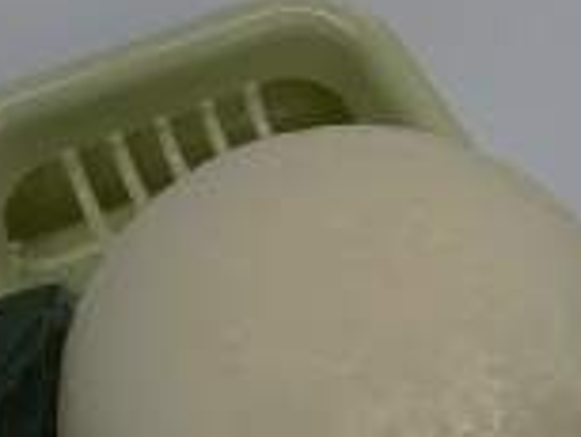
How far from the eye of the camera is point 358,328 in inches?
3.04

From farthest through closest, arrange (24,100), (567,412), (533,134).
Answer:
(533,134) → (24,100) → (567,412)

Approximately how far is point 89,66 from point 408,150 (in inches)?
2.86

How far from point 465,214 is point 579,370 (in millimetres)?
19

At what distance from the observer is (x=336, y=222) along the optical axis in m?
0.084

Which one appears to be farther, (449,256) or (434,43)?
(434,43)

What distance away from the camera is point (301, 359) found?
0.249 feet

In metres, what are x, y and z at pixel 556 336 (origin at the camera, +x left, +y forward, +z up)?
(-0.025, 0.078, -0.011)

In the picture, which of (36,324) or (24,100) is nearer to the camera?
(36,324)

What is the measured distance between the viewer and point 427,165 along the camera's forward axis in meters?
0.090

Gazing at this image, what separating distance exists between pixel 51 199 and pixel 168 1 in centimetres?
6.6

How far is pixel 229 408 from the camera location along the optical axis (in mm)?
74

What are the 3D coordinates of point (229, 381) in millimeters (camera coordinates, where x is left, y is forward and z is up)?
(6, 76, -15)

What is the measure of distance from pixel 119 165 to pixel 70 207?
12 millimetres

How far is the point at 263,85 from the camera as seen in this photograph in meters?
0.156

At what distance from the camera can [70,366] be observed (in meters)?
0.083

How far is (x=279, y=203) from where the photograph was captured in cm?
8.7
